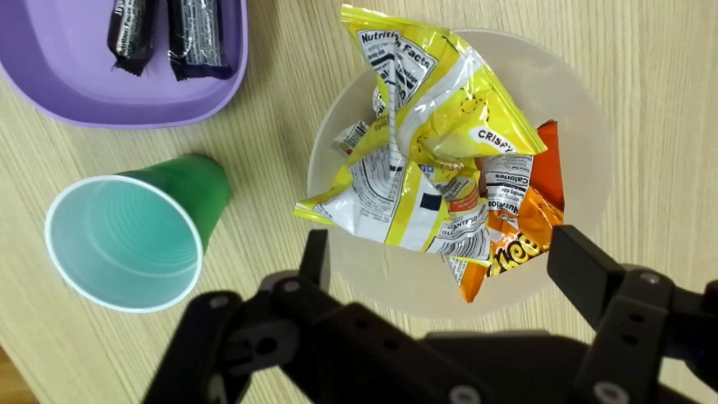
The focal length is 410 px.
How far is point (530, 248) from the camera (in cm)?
25.2
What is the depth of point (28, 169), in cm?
34.9
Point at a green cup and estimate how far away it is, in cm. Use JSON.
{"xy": [130, 220], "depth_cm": 30.5}
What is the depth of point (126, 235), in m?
0.30
